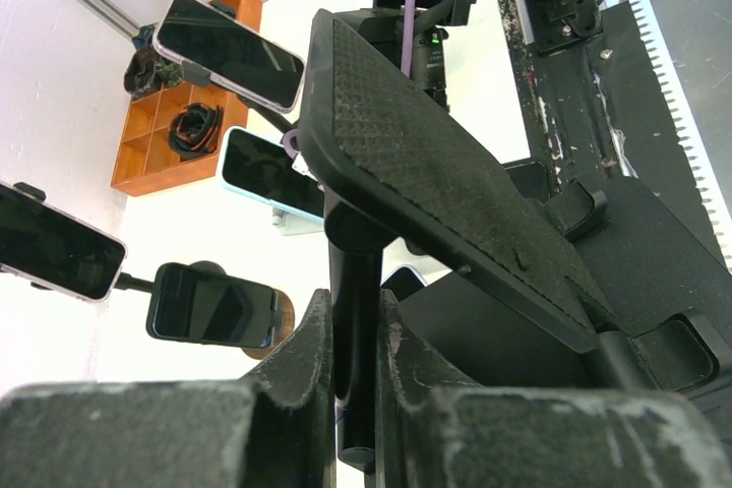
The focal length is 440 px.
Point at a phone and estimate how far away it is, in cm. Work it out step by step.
Location: (0, 226)
Opposite edges: (17, 273), (45, 204)
Span in pixels = √((45 − 17)² + (273 − 204)²) = 74 px
Actual span ≈ 7.1 cm
Depth = focal length × actual span / span in pixels = 440 × 7.1 / 74 = 42.2 cm
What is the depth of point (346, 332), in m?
0.10
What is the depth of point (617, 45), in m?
0.47
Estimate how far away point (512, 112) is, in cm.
50.6
